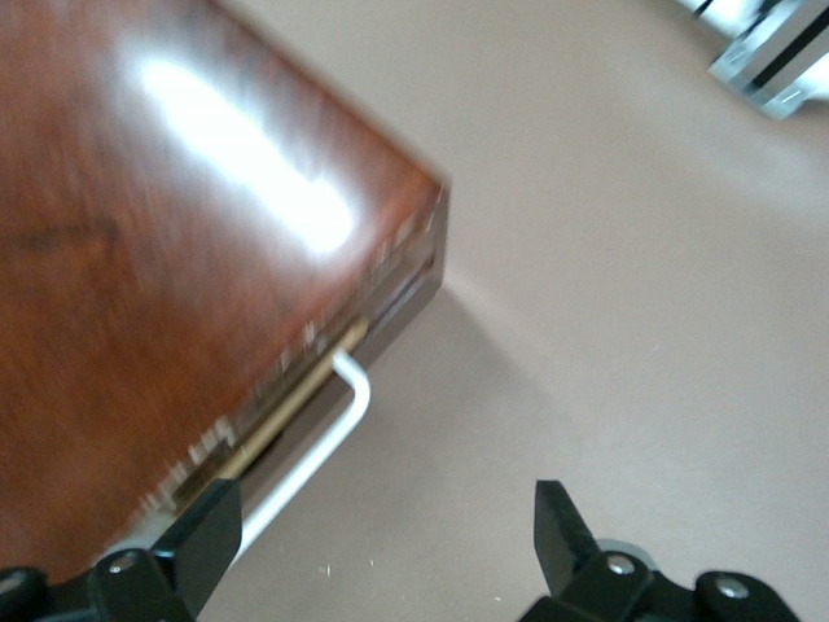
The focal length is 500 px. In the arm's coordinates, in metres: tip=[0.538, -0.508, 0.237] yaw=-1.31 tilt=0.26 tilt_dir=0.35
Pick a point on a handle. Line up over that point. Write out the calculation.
Handle: at (346, 368)
Where the gripper would land: (414, 445)
Error right in the image: about -0.030 m
Error up in the image: about 0.051 m
Image right, in the arm's axes = (cos(yaw), sin(yaw)) = (cos(-1.31), sin(-1.31)) = (0.258, -0.966)
Image up, in the arm's axes = (-sin(yaw), cos(yaw)) = (0.966, 0.258)
Move = error right * image right + error up * image up = -0.030 * (0.258, -0.966) + 0.051 * (0.966, 0.258) = (0.042, 0.042) m
Goal = tip + move = (0.538, -0.508) + (0.042, 0.042) = (0.580, -0.466) m
Distance to move = sqrt(0.042^2 + 0.042^2) = 0.059 m
Lined up before the move (within 0.02 m)? 0.059 >= 0.02, so no
